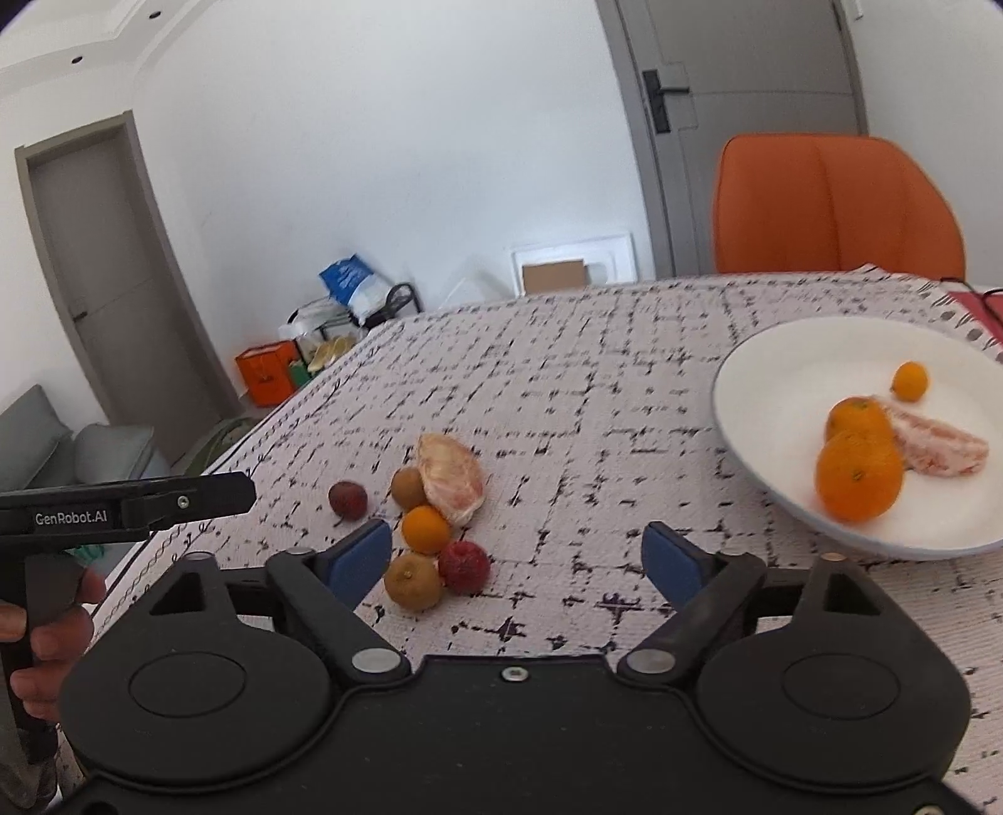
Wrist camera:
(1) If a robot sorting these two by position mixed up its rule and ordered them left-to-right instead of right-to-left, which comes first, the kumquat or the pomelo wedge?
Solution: the pomelo wedge
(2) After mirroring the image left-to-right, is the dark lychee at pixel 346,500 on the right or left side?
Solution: right
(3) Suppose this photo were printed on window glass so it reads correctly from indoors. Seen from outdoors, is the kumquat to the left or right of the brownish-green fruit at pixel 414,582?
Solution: left
